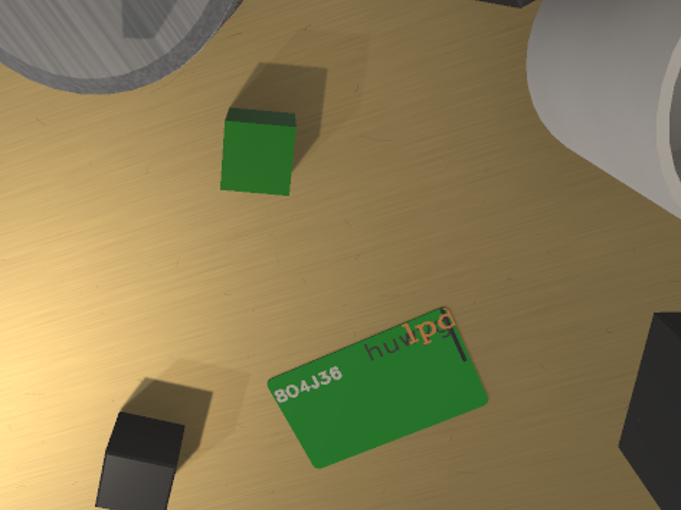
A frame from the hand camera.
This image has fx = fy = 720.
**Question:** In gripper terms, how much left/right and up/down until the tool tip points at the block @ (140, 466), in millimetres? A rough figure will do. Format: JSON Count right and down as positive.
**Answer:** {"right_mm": -51, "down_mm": 147}

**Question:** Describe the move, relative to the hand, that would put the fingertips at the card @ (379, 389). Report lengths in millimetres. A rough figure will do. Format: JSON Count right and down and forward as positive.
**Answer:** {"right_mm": 53, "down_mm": 127, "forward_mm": 185}

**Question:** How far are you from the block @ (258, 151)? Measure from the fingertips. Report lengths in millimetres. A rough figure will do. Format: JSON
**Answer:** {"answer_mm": 165}

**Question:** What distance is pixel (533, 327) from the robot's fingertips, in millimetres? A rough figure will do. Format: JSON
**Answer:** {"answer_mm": 239}

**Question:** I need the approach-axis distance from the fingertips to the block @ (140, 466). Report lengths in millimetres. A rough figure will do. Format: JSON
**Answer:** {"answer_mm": 155}

